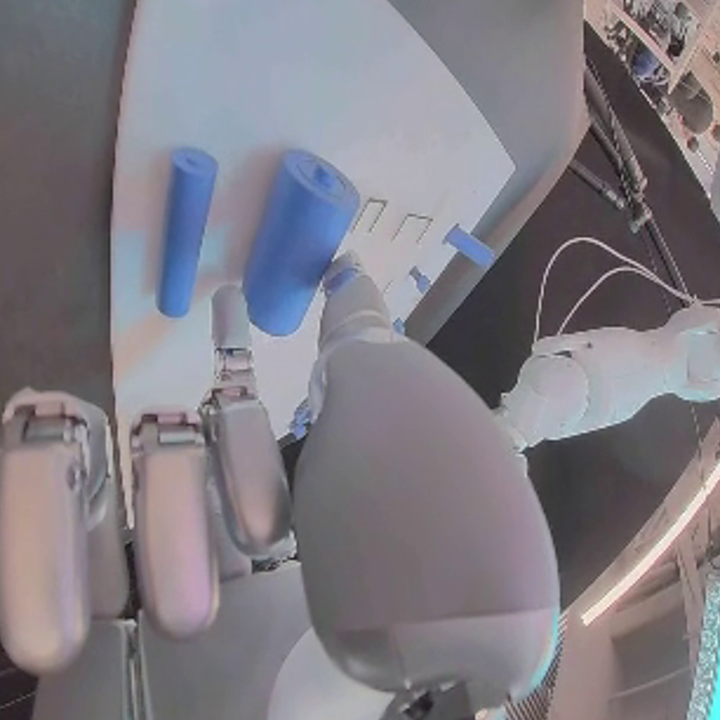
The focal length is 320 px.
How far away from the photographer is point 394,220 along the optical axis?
0.180 meters

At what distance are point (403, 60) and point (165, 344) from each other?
5.93 inches

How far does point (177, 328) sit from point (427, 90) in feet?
0.510

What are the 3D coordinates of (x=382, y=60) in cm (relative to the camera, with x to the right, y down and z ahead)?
(1.3, -9.7, 11.0)

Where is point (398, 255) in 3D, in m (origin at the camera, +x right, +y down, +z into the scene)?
(0.027, -0.056, 0.210)

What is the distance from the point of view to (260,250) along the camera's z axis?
121mm

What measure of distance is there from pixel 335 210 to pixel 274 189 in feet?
0.084

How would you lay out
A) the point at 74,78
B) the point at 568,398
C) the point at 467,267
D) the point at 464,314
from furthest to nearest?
1. the point at 464,314
2. the point at 467,267
3. the point at 568,398
4. the point at 74,78

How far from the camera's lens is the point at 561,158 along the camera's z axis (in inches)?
20.30

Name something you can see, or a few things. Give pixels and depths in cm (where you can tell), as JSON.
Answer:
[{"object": "thin peg", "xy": [187, 229], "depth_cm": 8.5}, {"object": "thick peg", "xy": [295, 241]}]

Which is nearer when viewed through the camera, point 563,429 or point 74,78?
point 74,78

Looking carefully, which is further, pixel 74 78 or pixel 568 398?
pixel 568 398

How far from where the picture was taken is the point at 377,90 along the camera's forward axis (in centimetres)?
12.0

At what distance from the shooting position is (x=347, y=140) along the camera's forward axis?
129mm

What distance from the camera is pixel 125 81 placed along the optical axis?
5.5cm

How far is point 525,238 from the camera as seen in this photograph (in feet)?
2.345

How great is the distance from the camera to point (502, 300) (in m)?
0.785

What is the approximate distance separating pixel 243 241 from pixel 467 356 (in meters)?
0.820
